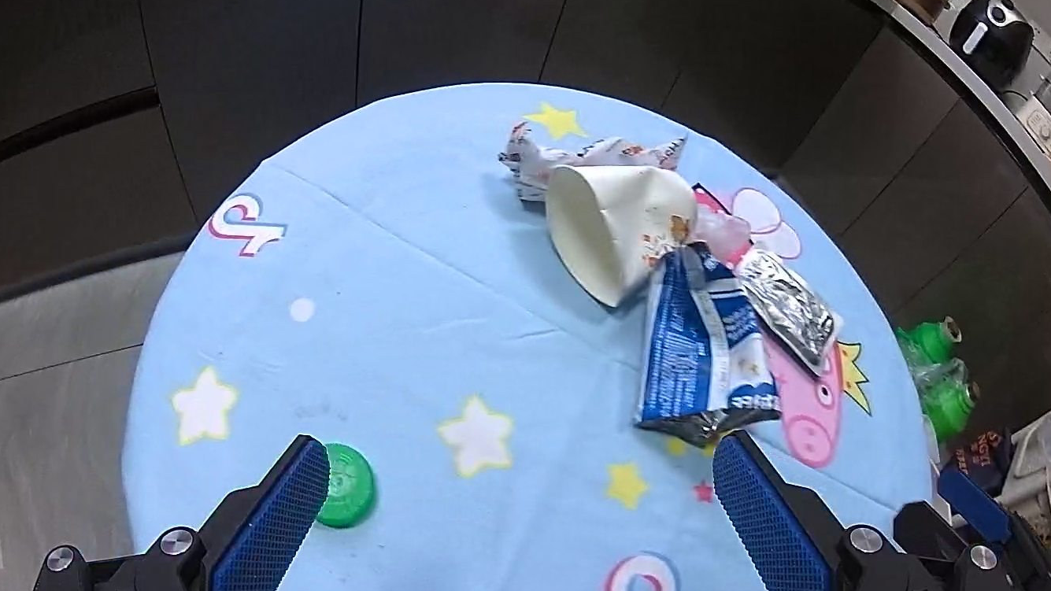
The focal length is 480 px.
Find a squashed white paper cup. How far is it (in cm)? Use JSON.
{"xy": [612, 238], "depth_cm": 25.5}
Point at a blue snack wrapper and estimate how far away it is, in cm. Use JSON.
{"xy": [699, 356], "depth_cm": 24.7}
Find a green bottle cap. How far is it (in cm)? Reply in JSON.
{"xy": [345, 485], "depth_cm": 18.8}
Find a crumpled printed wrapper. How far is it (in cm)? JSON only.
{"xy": [538, 155], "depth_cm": 28.3}
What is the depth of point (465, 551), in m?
0.193
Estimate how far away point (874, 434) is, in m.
0.283
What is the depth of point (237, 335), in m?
0.216
